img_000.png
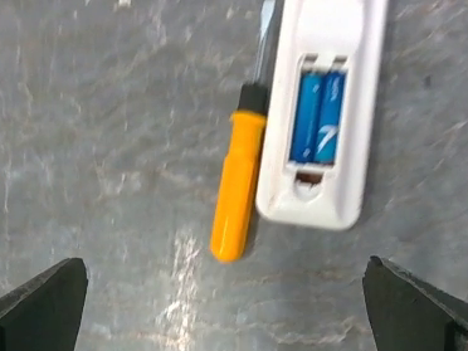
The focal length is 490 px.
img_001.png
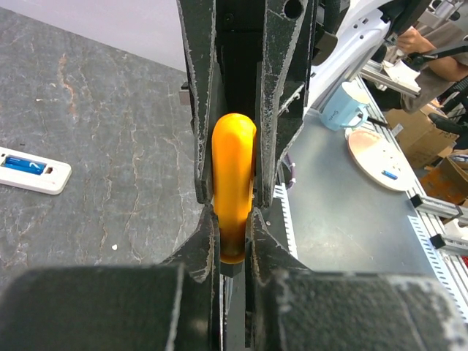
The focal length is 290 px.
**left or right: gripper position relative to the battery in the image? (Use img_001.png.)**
Right

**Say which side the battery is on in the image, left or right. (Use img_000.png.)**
Right

